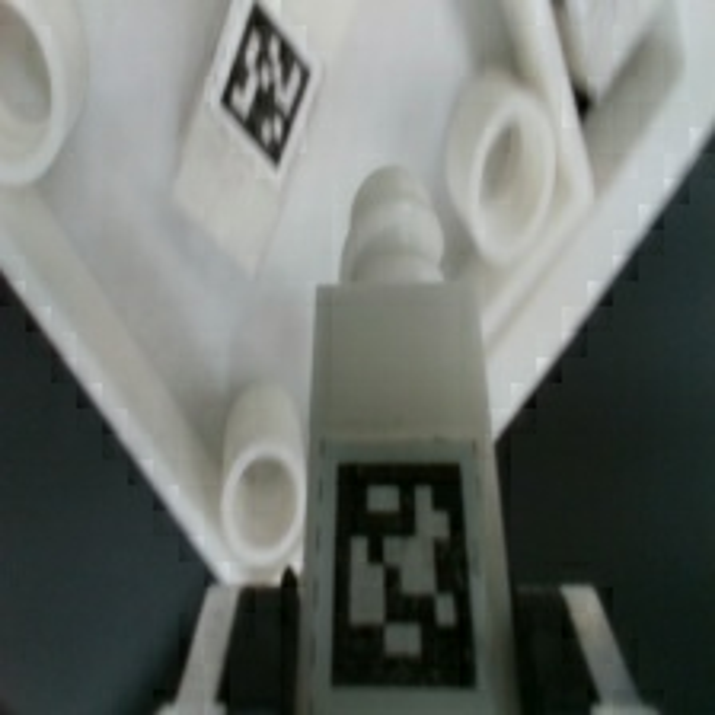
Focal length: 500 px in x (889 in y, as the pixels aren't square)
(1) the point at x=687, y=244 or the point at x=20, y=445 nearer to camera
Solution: the point at x=20, y=445
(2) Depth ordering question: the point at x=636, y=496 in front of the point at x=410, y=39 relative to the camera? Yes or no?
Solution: no
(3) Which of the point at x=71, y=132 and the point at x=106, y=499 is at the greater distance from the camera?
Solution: the point at x=106, y=499
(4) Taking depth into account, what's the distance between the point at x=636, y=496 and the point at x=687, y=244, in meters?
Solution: 0.085 m
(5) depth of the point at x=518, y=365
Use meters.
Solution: 0.204 m
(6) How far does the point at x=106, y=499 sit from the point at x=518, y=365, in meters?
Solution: 0.177 m
